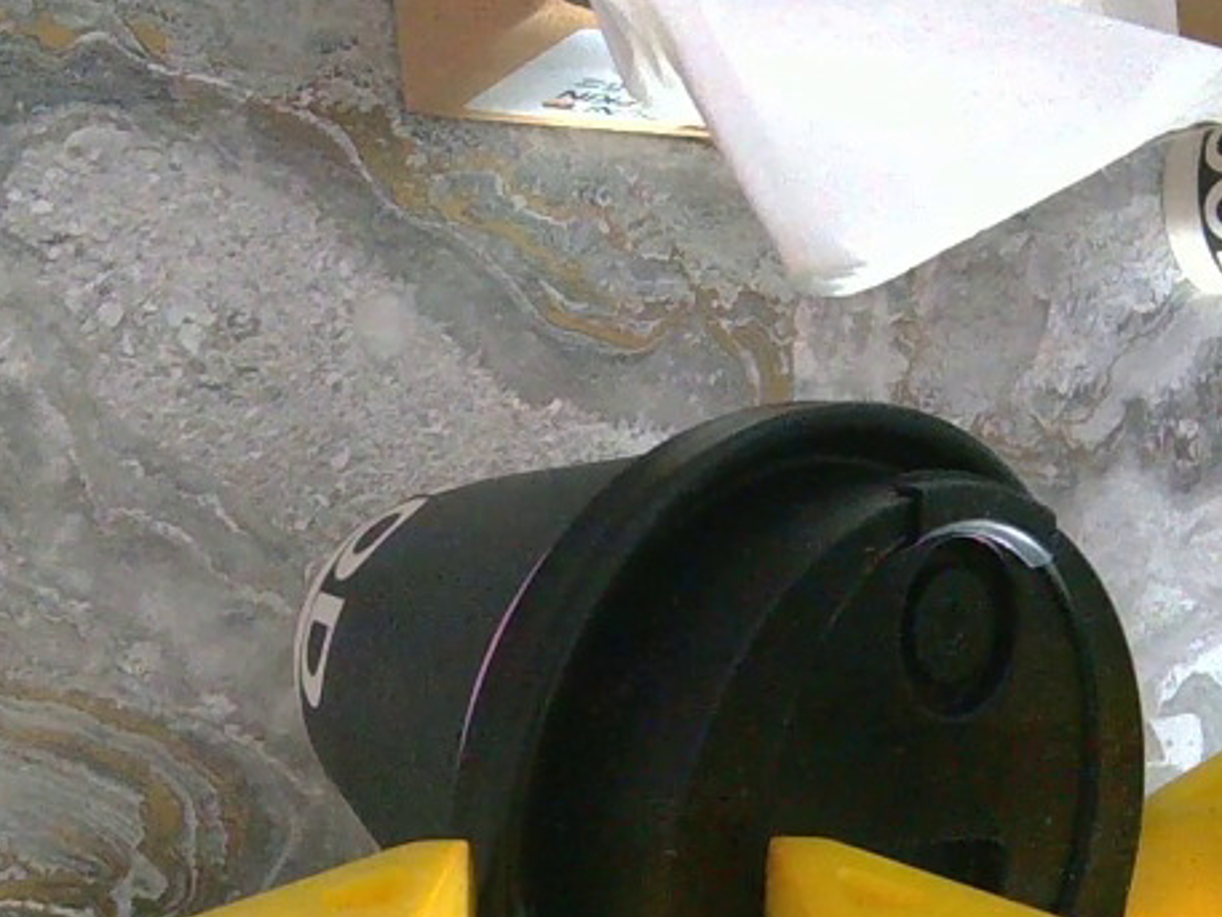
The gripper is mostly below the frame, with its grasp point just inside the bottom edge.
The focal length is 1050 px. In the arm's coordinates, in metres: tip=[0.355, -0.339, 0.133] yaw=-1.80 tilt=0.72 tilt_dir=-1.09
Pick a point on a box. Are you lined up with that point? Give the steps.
Box: at (501, 44)
Where the gripper would land if it went straight down: (616, 901)
Error right in the image ~ 0.026 m, ignoring height (the point only appears left of the landing spot because of the viewpoint)
Error up in the image ~ 0.109 m
Image right, in the arm's axes = (cos(yaw), sin(yaw)) = (cos(-1.80), sin(-1.80)) = (-0.227, -0.974)
Image up, in the arm's axes = (-sin(yaw), cos(yaw)) = (0.974, -0.227)
Move = error right * image right + error up * image up = 0.026 * (-0.227, -0.974) + 0.109 * (0.974, -0.227) = (0.100, -0.050) m
Target = tip + move = (0.355, -0.339) + (0.100, -0.050) = (0.455, -0.389) m
Distance to move = sqrt(0.100**2 + (-0.050)**2) = 0.112 m
Lined up (within 0.02 m)? 0.112 >= 0.02, so no
